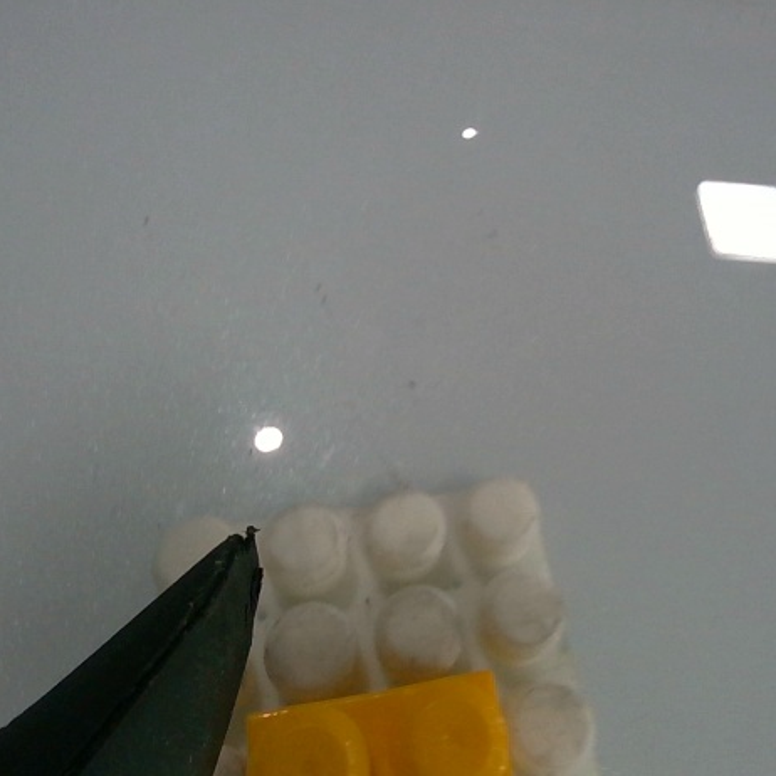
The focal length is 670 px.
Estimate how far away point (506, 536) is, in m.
0.218
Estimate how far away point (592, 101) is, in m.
0.395
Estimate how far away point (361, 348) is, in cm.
28.0
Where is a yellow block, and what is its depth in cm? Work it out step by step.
Position in the image: (440, 726)
Opposite edges: (249, 723), (504, 723)
Apparent size = 504 - 249 = 255 px
Real size ≈ 5.8 cm
Distance from the camera = focal length × real size / apparent size = 670 × 5.8 / 255 = 15.2 cm
